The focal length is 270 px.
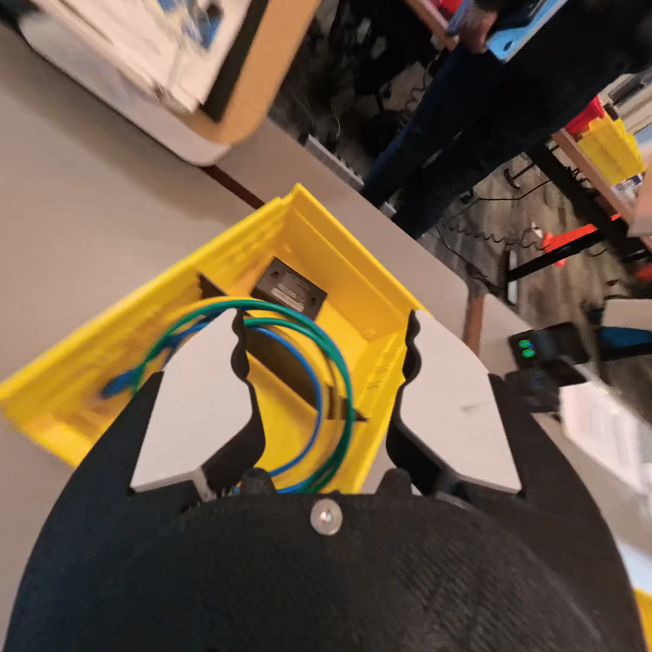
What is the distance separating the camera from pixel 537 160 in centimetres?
125.6

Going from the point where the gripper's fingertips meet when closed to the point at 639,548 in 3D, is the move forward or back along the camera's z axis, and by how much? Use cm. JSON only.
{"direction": "forward", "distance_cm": 35.9}

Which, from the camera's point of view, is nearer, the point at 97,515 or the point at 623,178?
the point at 97,515

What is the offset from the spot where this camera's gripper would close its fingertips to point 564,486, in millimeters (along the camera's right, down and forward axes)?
(51, 42, -86)

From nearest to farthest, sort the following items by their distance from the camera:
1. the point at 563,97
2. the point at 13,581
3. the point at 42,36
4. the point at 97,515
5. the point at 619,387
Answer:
the point at 97,515
the point at 13,581
the point at 42,36
the point at 563,97
the point at 619,387

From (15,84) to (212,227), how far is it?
0.754 feet

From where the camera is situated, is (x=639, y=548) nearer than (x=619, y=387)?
Yes

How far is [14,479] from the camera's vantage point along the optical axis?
0.655 ft

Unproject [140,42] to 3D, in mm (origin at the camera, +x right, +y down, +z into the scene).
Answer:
(-155, -237, 229)

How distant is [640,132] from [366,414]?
2.290 m

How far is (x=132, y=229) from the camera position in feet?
0.967

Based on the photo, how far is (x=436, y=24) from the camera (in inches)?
39.24

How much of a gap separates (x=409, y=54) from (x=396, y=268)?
4.131 feet

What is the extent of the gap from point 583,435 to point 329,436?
0.578 metres

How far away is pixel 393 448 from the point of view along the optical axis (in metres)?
0.076

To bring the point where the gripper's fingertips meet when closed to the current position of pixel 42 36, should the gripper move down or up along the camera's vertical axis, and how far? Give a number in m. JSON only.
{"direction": "up", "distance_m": 0.319}

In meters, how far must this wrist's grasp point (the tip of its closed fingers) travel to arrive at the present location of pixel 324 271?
0.209

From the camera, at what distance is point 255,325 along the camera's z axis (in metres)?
0.223

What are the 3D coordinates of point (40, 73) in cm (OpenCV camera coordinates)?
(-31.3, -27.6, 30.0)

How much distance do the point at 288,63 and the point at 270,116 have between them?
1.423 m

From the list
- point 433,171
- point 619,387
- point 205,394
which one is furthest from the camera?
point 619,387

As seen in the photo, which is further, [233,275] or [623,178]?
[623,178]

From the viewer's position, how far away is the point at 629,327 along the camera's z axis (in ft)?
7.506

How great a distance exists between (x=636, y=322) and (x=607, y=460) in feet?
8.562

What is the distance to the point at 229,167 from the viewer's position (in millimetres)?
380

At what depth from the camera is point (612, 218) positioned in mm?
1389

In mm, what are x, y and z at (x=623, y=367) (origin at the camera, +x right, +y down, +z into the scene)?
(2875, 405, 2639)
